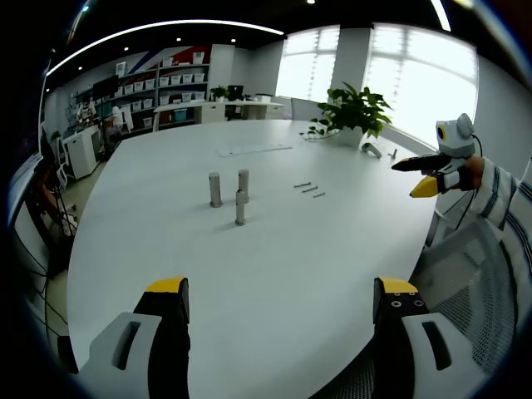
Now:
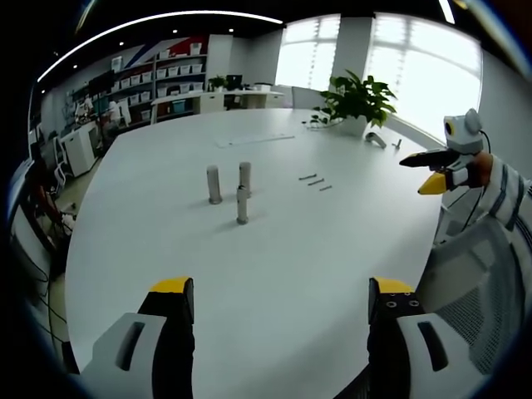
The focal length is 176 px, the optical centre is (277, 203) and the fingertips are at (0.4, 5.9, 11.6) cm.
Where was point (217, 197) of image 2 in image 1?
[218, 201]
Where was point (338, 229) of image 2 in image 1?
[332, 233]
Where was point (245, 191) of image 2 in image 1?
[243, 194]
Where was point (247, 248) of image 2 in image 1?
[244, 249]
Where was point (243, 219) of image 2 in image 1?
[241, 221]
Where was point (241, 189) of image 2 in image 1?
[239, 193]
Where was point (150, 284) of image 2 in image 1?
[147, 284]
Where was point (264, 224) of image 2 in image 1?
[262, 228]
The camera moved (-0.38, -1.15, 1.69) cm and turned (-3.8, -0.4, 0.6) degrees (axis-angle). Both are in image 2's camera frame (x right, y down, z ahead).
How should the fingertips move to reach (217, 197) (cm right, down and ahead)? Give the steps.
Same point in image 1: (218, 201)
Lens distortion: small
Without the rotation = (218, 201) rotated by (3.8, 0.4, -0.6) degrees = (219, 190)
Parallax in y = 190 - 197 = -7 px, too small to triangulate
Depth by eye ≈ 29.3 cm
Right of the camera ≈ -10.4 cm
Down from the camera ≈ -1.1 cm
Offset = (right, down, depth) - fingertips = (-10.4, -1.1, 29.3) - (0.4, 5.9, 11.6) = (-10.8, -7.0, 17.7) cm
If I closed now, would that point be between the fingertips? no
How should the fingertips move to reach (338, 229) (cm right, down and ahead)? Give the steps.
Same point in image 1: (332, 233)
Lens distortion: small
Without the rotation = (332, 233) rotated by (3.8, 0.4, -0.6) degrees = (333, 221)
Parallax in y = 221 - 229 = -8 px, too small to triangulate
Depth by eye ≈ 28.2 cm
Right of the camera ≈ 10.3 cm
Down from the camera ≈ 4.4 cm
Offset = (right, down, depth) - fingertips = (10.3, 4.4, 28.2) - (0.4, 5.9, 11.6) = (9.9, -1.5, 16.6) cm
If I closed now, would that point be between the fingertips? no
